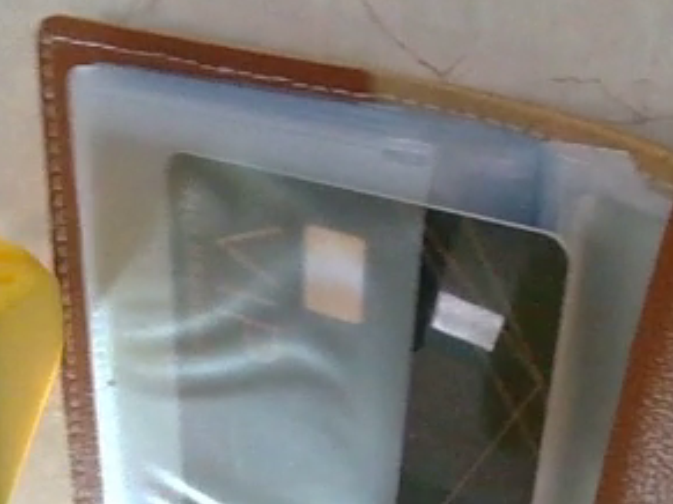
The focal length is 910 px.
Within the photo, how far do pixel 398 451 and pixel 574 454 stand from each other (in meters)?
0.022

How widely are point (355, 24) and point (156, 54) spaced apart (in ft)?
0.111

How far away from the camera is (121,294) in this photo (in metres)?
0.139

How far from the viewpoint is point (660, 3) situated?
0.096 m

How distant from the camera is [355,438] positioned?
4.67 inches

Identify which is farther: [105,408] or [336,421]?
[105,408]

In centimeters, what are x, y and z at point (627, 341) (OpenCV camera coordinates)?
(3.3, 1.0, 10.4)

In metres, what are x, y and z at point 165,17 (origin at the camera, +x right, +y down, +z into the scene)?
(-0.025, -0.034, 0.135)

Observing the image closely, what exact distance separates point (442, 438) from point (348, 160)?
3.6 centimetres

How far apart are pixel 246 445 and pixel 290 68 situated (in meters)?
0.053

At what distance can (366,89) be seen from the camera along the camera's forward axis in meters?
0.118

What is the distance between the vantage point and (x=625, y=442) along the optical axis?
109 millimetres

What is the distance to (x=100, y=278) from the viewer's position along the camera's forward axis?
0.142 m

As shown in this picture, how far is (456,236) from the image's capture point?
0.104 meters

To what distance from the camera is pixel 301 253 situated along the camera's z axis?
11.6 centimetres

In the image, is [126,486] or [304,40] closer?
[304,40]

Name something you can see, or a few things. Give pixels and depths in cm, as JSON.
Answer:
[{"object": "dark card", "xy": [477, 412], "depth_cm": 11.0}]

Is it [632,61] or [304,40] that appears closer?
[632,61]
